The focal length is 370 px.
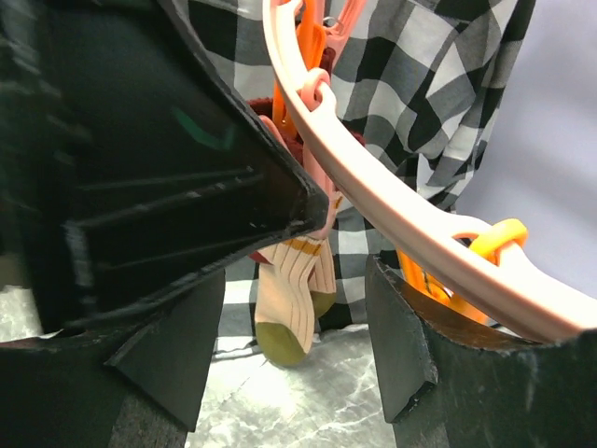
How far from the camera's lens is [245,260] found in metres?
0.479

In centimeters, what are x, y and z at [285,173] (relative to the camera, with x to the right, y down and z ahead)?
(-0.6, -1.4, 10.8)

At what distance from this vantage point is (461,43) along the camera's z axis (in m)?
0.319

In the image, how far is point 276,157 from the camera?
10.3cm

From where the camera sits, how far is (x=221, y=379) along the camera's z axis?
0.399m

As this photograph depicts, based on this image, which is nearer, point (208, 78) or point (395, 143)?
point (208, 78)

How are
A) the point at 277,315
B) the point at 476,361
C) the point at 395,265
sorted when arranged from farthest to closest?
the point at 395,265
the point at 277,315
the point at 476,361

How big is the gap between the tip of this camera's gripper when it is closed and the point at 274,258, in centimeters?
17.7

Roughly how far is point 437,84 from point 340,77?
0.092m

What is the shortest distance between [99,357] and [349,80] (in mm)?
329

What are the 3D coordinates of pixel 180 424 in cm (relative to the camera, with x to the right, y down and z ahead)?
(-3.4, 5.4, 9.8)

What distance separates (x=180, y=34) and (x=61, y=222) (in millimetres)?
44

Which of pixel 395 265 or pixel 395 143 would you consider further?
pixel 395 265

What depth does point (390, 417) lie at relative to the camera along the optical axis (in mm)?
101

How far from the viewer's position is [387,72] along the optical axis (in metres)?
0.355

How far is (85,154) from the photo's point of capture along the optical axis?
7.0 cm

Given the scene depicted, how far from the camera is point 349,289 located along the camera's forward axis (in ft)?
1.468

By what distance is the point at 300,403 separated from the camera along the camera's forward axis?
38.6cm

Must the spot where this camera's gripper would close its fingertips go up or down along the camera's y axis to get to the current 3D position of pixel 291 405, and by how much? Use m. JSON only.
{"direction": "down", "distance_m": 0.175}

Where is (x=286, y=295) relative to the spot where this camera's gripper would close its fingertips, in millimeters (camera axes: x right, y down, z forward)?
(-13, 54, 214)

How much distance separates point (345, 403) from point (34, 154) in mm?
391

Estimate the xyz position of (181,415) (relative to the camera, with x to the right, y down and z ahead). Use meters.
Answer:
(-0.034, 0.052, 0.098)

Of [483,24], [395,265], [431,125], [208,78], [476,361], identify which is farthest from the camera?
[395,265]

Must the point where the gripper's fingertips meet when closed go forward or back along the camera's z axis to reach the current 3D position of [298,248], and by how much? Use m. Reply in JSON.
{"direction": "forward", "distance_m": 0.154}

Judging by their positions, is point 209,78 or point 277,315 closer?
point 209,78

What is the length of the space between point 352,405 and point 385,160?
27.7 cm
